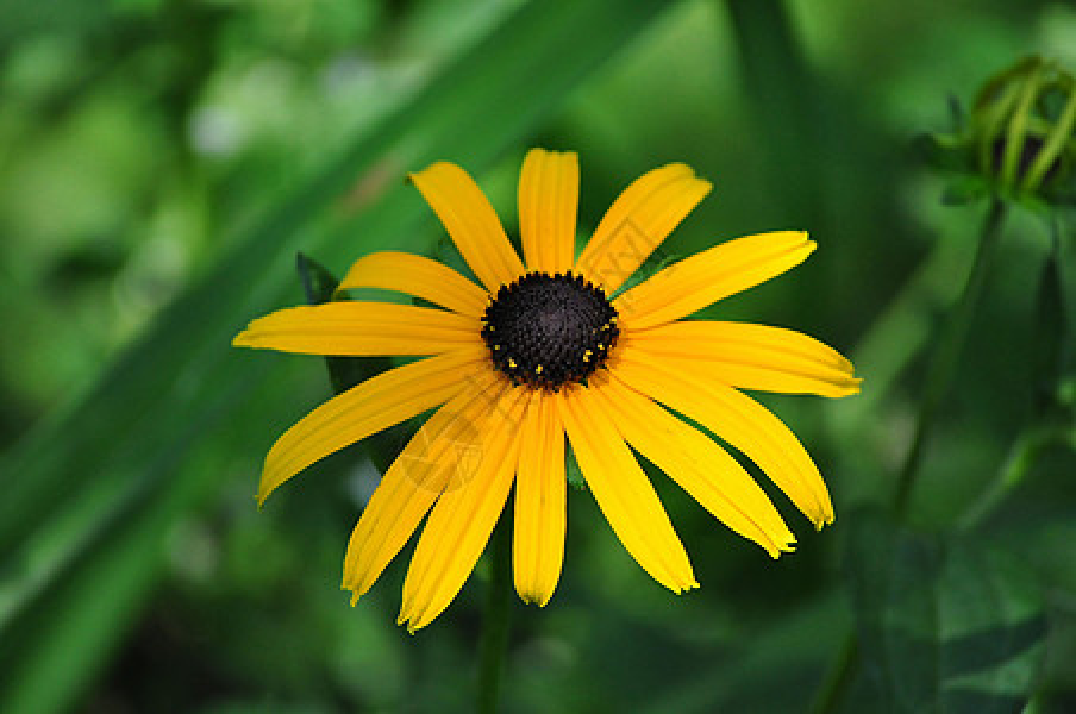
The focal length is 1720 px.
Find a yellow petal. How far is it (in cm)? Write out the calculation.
Position in the image: (360, 329)
Edges: (232, 341), (479, 329)
Apparent size = √((479 − 232)² + (341 − 329)²) = 247 px
Real size ≈ 2.9 cm
Distance = focal length × real size / apparent size = 1720 × 2.9 / 247 = 20.2 cm
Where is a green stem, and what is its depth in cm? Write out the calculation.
Position in the image: (948, 353)
Edges: (896, 510), (1001, 201)
Apparent size = √((1001 − 896)² + (510 − 201)²) = 326 px
Real size ≈ 4.6 cm
Distance = focal length × real size / apparent size = 1720 × 4.6 / 326 = 24.3 cm
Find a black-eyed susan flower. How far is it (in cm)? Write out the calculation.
Position in the image: (555, 384)
Edges: (270, 451), (846, 360)
Apparent size = √((846 − 270)² + (451 − 360)²) = 583 px
Real size ≈ 7.0 cm
Distance = focal length × real size / apparent size = 1720 × 7.0 / 583 = 20.7 cm
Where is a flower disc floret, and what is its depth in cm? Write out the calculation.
Position in the image: (548, 329)
Edges: (482, 334), (615, 324)
Apparent size = √((615 − 482)² + (334 − 324)²) = 133 px
Real size ≈ 1.6 cm
Distance = focal length × real size / apparent size = 1720 × 1.6 / 133 = 20.7 cm
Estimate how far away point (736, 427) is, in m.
0.20
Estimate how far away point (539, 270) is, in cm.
22.0
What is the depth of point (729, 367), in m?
0.20
